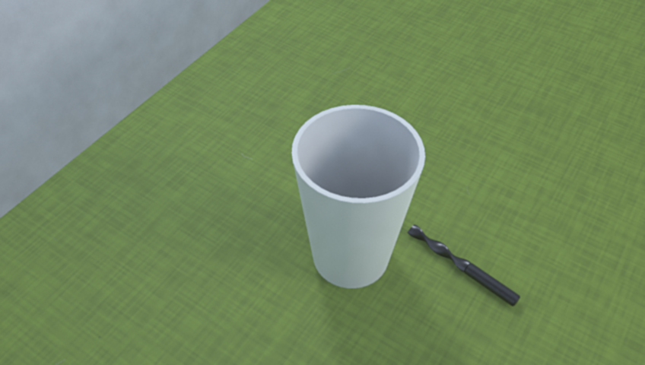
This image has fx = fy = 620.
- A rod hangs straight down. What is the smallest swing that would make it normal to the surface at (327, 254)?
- 84 deg
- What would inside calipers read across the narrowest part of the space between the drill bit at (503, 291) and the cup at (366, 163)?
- 1.7 centimeters
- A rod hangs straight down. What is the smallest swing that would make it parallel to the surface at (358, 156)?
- 6 deg
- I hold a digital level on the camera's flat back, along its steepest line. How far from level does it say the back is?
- 40 deg
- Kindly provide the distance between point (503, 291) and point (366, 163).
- 12.5 centimeters
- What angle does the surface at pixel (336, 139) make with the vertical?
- 6 deg
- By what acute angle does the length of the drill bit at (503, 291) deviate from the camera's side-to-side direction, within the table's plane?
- 42 deg
